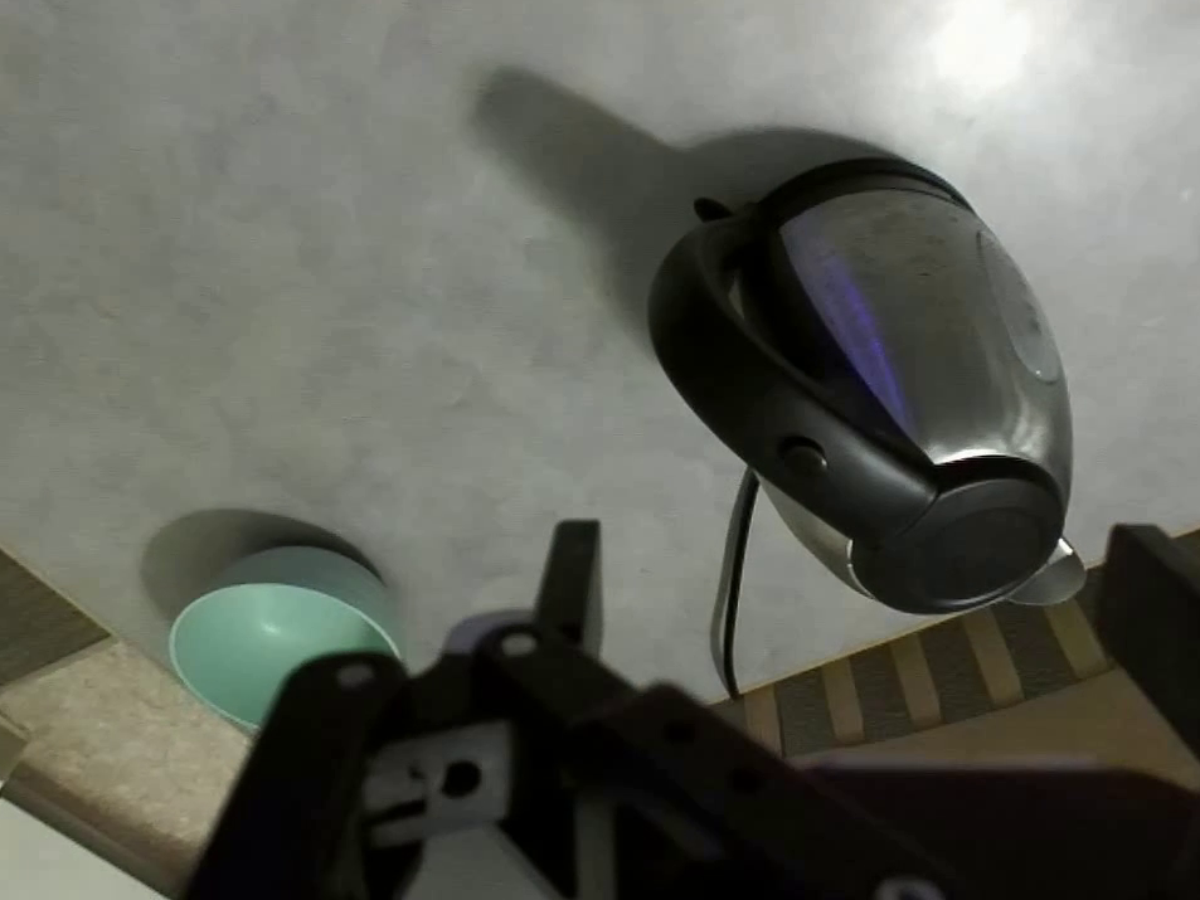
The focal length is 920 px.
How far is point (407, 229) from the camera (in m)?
0.510
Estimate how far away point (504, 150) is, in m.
0.485
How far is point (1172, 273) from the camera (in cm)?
53.8
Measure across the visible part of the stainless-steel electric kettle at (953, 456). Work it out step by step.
Actual size: about 24.5 cm
Edge pixels: (746, 204), (1068, 596)
Size in pixels = sqrt((1068 - 746)^2 + (596 - 204)^2) = 507 px
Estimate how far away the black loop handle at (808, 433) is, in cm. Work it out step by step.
Actual size: about 14.1 cm
Edge pixels: (673, 250), (887, 538)
Size in pixels = sqrt((887 - 673)^2 + (538 - 250)^2) = 359 px
Depth = focal length * actual size / size in pixels = 920 * 14.1 / 359 = 36.1 cm
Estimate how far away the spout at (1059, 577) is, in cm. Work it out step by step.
Actual size: about 3.3 cm
Edge pixels: (1033, 606), (1079, 556)
Size in pixels = sqrt((1079 - 1033)^2 + (606 - 556)^2) = 68 px
Depth = focal length * actual size / size in pixels = 920 * 3.3 / 68 = 44.6 cm
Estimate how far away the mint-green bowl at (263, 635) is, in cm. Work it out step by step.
Actual size: about 14.4 cm
Edge pixels: (179, 678), (378, 576)
Size in pixels = sqrt((378 - 179)^2 + (678 - 576)^2) = 224 px
Depth = focal length * actual size / size in pixels = 920 * 14.4 / 224 = 59.1 cm
